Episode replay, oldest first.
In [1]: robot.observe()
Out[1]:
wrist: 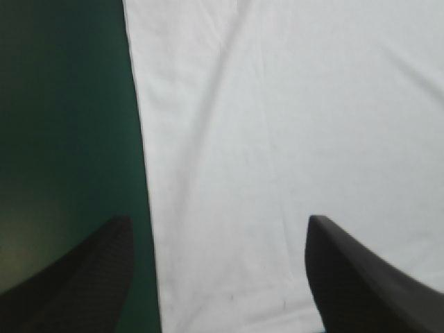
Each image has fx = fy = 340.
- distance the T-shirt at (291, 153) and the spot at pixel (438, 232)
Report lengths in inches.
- ~6.4 in
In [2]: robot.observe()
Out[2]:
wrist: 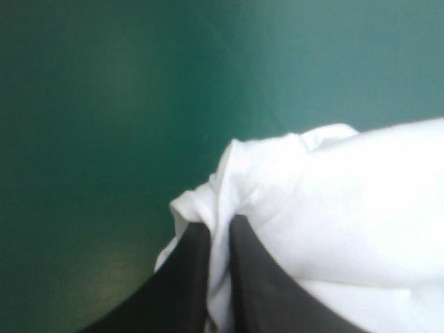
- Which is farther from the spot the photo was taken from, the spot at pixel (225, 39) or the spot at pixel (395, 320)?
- the spot at pixel (225, 39)
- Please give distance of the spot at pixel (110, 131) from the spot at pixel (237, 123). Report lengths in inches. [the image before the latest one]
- ~4.7 in
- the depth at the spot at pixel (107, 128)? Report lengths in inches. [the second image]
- ~7.1 in
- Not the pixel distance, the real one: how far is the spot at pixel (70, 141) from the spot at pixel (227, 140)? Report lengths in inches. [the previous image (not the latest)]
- ~5.5 in
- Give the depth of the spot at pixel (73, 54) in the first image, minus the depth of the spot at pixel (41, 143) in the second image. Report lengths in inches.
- 5.3 in
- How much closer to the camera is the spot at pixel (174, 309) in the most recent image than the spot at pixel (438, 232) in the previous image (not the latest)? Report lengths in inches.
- 10.7 in
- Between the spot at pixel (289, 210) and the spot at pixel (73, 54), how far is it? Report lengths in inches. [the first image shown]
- ~9.7 in
